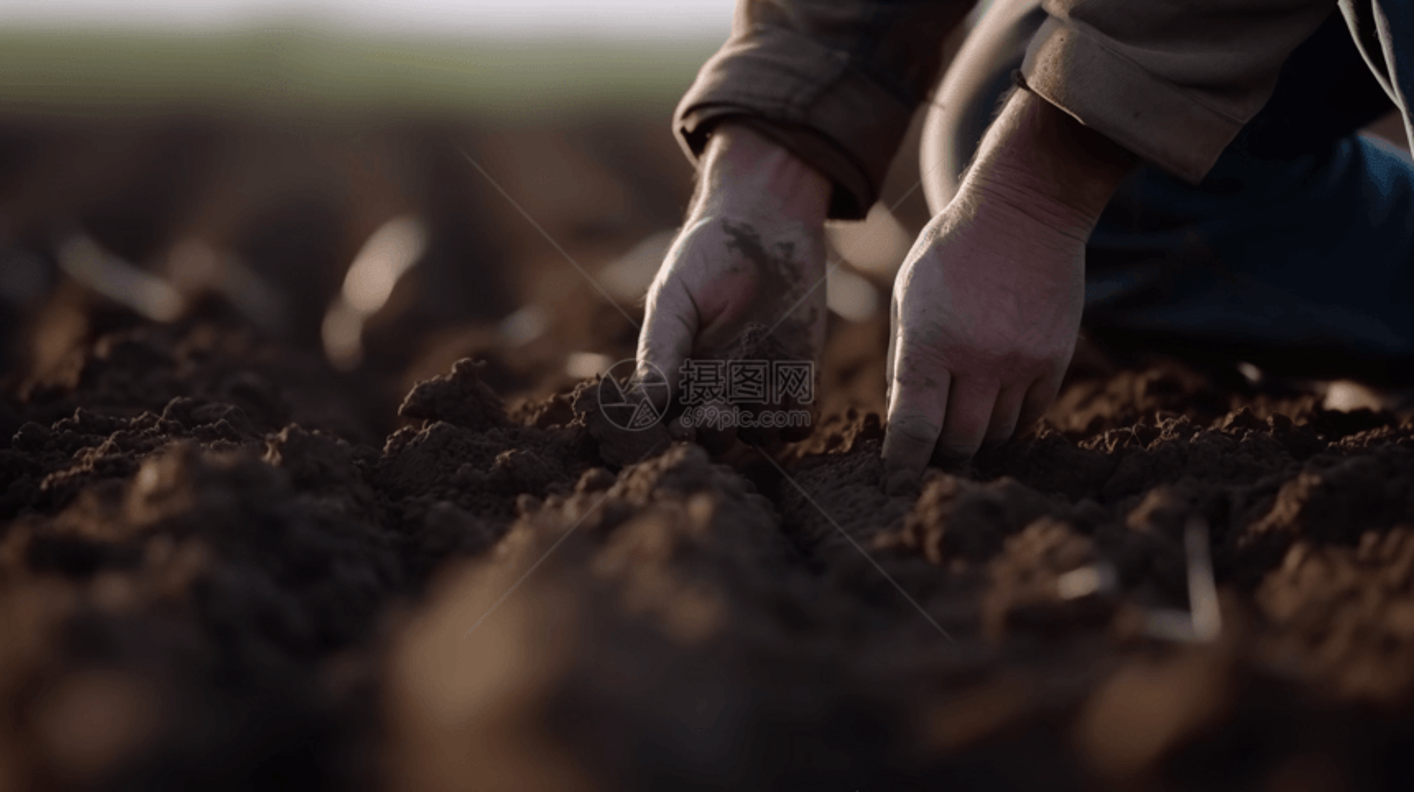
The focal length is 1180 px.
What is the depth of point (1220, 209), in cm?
73.2
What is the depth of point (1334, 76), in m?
0.678
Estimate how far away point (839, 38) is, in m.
0.666
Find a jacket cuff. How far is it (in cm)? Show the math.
Position in the image: (799, 110)
Edges: (702, 68), (893, 151)
Size in the image = √((893 - 702)² + (151 - 68)²) = 208 px
Physical size ≈ 11.5 cm
Distance = focal length × physical size / size in the image = 1180 × 11.5 / 208 = 65.2 cm
